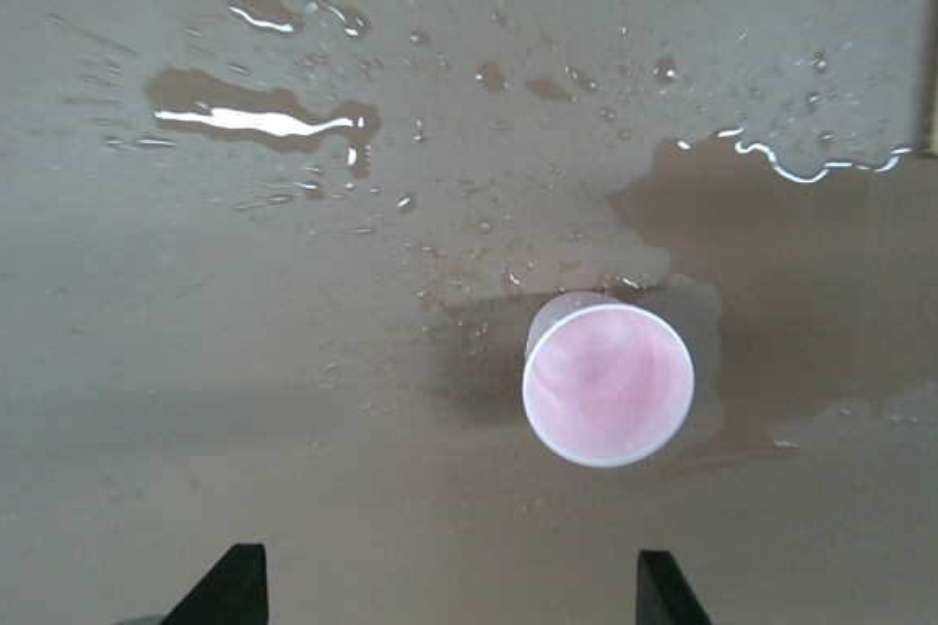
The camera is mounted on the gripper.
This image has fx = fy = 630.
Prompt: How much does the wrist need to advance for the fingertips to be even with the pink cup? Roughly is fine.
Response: 20 centimeters

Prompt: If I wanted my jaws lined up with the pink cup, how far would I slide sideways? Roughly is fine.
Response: Right by 8 centimeters

